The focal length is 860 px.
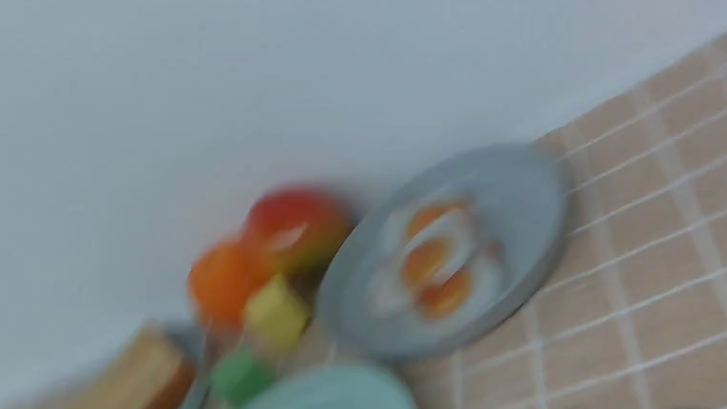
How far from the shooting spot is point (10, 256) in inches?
28.79

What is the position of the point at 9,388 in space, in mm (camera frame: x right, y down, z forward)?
(-361, 187, 843)

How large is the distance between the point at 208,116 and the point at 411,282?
0.662 feet

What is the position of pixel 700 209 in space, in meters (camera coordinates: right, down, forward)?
(0.176, 0.004, 0.473)

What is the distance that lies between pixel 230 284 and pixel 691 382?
1.166 ft

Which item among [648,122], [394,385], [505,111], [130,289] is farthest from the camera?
[130,289]

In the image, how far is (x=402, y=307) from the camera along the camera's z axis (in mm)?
550

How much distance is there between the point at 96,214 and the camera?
0.697m

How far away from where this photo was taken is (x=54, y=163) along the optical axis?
66.4 cm

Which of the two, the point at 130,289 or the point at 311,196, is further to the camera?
the point at 130,289

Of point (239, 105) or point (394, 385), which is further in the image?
point (239, 105)

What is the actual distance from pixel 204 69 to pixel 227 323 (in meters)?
0.201

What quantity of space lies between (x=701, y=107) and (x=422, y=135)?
186 mm

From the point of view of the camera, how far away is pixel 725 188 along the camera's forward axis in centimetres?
47.3

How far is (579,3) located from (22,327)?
562 millimetres

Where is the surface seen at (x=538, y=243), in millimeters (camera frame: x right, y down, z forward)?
(103, 24, 521)

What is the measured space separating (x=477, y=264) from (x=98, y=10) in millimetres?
303

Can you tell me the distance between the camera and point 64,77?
2.015 ft

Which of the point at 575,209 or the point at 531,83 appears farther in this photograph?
the point at 531,83

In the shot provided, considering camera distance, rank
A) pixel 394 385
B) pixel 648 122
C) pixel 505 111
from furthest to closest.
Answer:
pixel 505 111
pixel 648 122
pixel 394 385

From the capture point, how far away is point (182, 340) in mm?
691

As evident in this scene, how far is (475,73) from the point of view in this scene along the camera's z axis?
605mm

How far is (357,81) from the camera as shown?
609 millimetres
